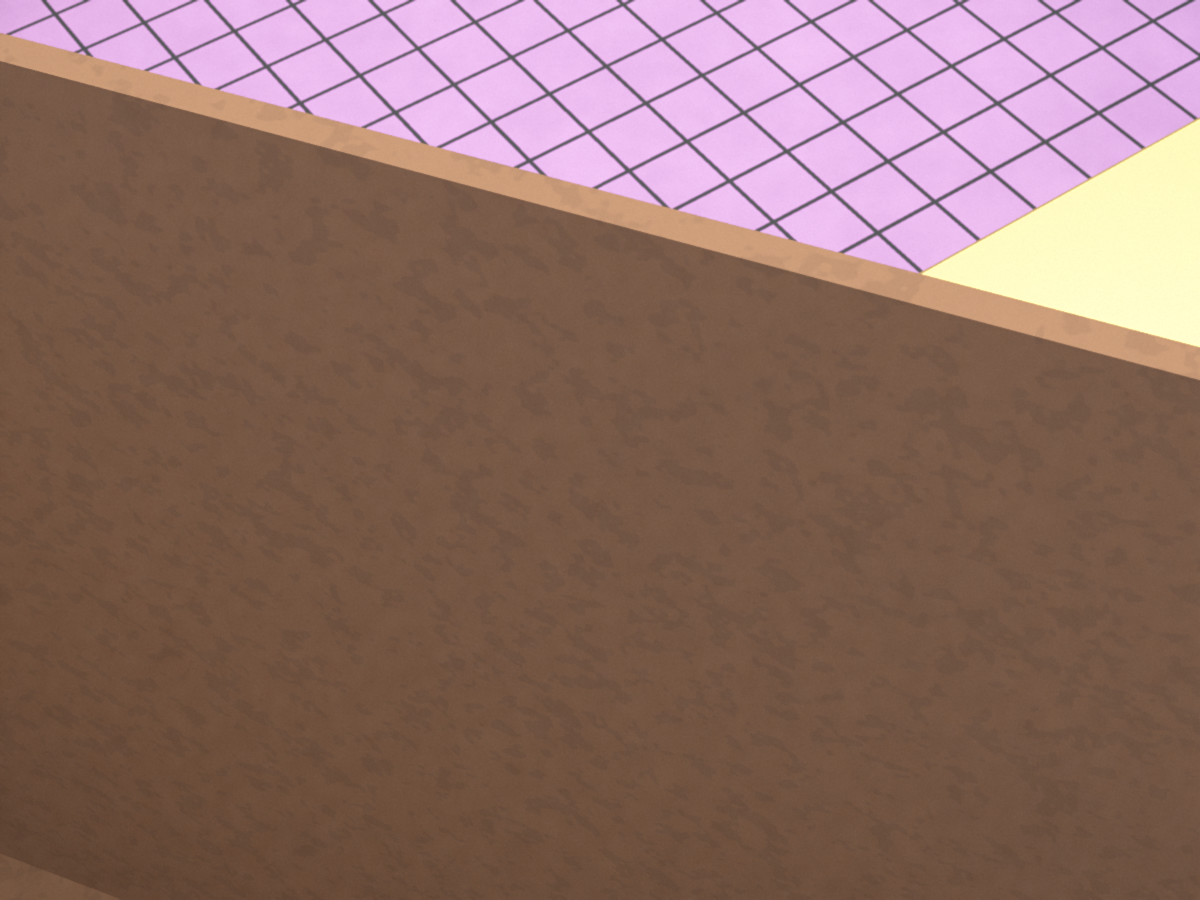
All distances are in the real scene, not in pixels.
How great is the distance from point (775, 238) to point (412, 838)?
15.8 cm

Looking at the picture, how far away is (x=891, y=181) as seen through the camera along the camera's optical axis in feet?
5.078

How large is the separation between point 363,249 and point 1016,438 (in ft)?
0.238

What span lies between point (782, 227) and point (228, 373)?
1280mm

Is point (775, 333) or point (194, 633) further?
point (194, 633)

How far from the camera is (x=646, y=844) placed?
12.25 inches

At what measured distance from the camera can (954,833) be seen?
0.276 meters

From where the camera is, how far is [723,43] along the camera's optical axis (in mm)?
1649

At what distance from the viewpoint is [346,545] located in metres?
0.282

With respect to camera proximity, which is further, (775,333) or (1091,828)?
(1091,828)

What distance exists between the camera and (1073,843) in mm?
267

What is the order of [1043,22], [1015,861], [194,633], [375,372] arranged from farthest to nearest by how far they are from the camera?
[1043,22], [194,633], [1015,861], [375,372]

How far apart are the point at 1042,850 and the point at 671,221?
0.103 m

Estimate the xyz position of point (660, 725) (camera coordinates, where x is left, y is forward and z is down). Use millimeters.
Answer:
(-8, 285, 36)

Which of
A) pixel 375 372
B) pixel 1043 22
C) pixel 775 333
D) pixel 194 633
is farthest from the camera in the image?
pixel 1043 22

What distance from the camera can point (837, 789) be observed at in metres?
0.279

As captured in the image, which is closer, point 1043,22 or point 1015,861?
point 1015,861

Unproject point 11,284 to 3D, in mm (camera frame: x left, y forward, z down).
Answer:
(72, 267, -20)

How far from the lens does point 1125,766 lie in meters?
0.250

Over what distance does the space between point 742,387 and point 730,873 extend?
0.345 ft

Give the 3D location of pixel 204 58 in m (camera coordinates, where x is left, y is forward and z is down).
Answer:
(0.303, 1.660, -0.300)

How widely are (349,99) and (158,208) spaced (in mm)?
1407

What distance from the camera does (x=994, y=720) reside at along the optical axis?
254 mm
